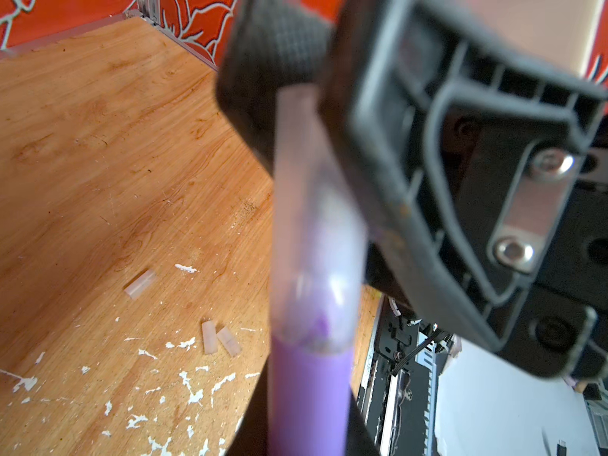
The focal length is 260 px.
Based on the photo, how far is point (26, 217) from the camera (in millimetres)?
301

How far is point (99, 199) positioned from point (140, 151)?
98mm

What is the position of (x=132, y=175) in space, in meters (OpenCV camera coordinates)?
(-0.260, -0.075, 0.376)

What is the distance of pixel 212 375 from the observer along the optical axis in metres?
0.311

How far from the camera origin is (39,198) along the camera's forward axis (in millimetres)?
316

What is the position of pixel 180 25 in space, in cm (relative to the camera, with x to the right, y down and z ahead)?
(-30.0, -46.0, 59.6)

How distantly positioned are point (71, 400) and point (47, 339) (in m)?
0.065

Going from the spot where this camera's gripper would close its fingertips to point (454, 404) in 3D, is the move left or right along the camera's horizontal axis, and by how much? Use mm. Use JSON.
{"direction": "right", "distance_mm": 244}

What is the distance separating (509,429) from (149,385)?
1.840ft

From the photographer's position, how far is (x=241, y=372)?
1.066 ft

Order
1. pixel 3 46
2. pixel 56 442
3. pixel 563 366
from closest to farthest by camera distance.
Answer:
pixel 563 366 → pixel 56 442 → pixel 3 46

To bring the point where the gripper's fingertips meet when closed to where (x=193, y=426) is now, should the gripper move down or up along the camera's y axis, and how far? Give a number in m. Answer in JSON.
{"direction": "down", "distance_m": 0.155}

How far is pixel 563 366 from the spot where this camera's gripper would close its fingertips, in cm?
7.4

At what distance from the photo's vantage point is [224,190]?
429 mm

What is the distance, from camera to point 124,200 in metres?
0.356

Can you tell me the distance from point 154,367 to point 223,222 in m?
0.198

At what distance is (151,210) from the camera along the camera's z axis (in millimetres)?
366

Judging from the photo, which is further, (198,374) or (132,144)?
(132,144)

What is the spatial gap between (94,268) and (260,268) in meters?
0.210

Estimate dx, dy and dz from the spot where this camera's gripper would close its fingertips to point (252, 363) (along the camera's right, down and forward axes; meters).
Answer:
(-0.063, 0.115, 0.238)

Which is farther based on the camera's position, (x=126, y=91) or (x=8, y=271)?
(x=126, y=91)

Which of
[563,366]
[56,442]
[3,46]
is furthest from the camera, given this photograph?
[3,46]

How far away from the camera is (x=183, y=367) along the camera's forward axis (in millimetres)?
302

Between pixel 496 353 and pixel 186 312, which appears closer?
pixel 496 353

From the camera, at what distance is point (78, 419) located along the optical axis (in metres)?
0.251

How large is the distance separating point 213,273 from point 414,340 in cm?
34.4

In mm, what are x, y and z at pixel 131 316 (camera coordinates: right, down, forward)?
(-206, 99, 303)
